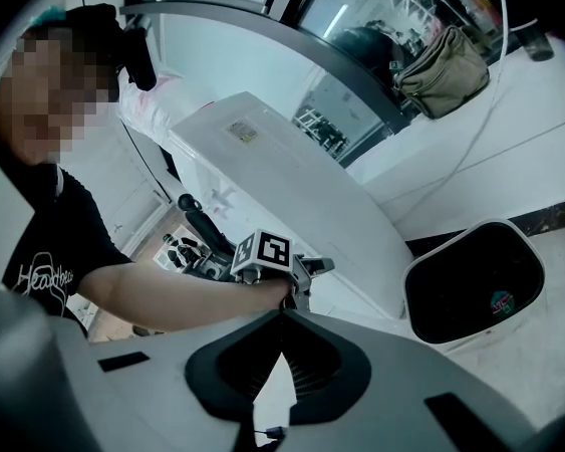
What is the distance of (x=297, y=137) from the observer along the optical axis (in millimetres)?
388

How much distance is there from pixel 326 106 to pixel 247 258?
115.3 centimetres

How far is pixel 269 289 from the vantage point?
0.690 ft

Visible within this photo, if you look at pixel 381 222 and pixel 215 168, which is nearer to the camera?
pixel 215 168

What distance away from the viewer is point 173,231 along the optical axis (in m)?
3.137

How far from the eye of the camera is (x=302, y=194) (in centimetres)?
33.9

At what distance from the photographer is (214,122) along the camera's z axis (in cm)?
30.5

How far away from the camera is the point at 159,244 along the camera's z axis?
2939 mm

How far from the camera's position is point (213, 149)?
288 millimetres

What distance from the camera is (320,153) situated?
0.405 meters

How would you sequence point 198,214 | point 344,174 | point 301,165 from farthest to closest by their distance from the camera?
point 198,214
point 344,174
point 301,165

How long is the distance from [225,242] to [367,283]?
1228 millimetres

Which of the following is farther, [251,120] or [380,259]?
[380,259]

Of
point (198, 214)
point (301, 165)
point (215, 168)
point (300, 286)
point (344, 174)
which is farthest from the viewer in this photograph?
point (198, 214)

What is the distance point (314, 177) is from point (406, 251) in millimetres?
453

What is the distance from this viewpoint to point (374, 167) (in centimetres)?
43.7

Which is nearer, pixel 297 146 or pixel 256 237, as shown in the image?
pixel 256 237

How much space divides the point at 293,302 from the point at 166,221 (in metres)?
4.081

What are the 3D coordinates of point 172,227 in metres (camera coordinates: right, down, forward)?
(-2.620, 0.008, 3.160)

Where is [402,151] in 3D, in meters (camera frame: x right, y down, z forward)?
(0.336, -0.215, 0.341)

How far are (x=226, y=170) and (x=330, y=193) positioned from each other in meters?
0.251

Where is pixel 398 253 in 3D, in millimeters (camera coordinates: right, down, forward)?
(401, 90, 444)

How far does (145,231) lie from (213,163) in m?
3.885
